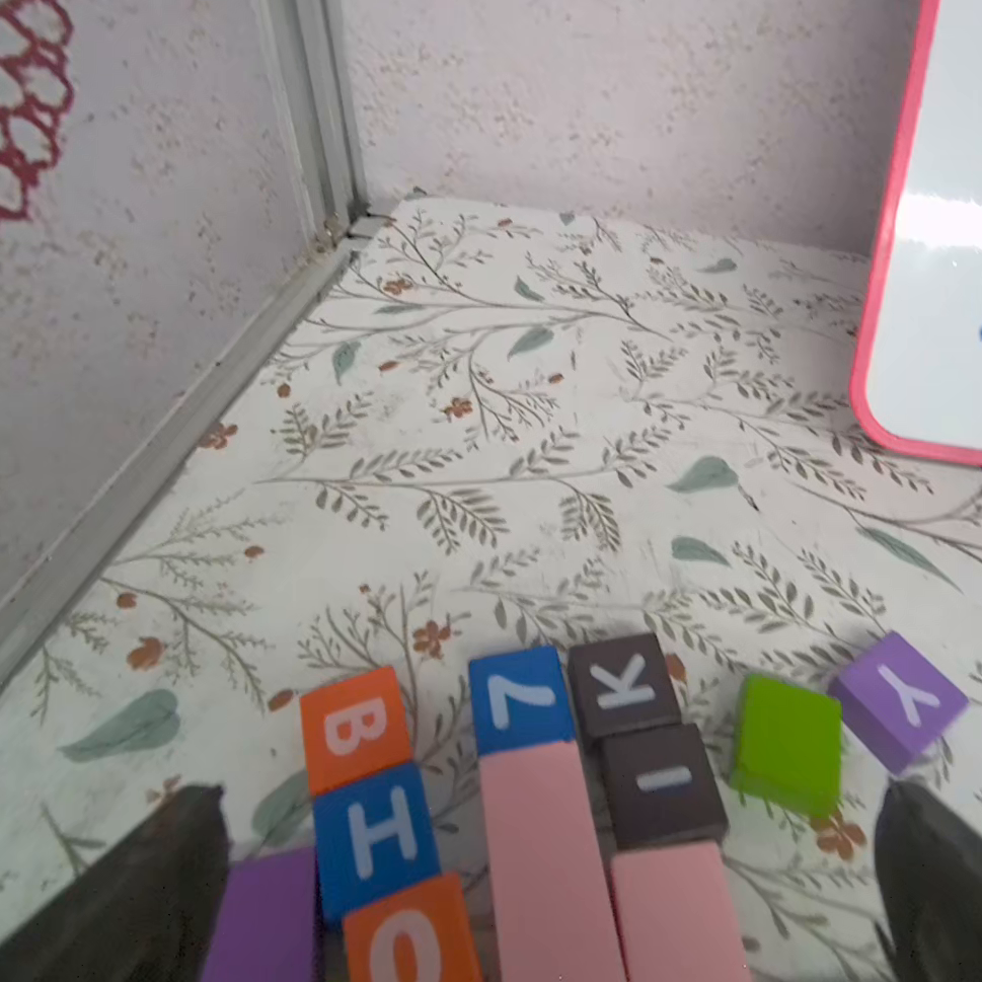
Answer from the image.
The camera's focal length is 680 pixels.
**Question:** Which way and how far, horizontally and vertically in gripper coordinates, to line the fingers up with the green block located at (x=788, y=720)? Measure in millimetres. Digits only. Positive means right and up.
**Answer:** [67, -79]

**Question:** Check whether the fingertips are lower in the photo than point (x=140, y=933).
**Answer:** no

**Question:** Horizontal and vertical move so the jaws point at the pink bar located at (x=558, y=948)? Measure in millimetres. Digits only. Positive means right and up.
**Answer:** [-2, -92]

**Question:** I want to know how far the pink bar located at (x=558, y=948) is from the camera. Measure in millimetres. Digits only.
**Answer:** 166

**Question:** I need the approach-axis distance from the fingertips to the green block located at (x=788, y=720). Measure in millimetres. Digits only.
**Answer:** 86

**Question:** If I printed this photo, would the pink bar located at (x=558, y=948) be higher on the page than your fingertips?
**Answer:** no

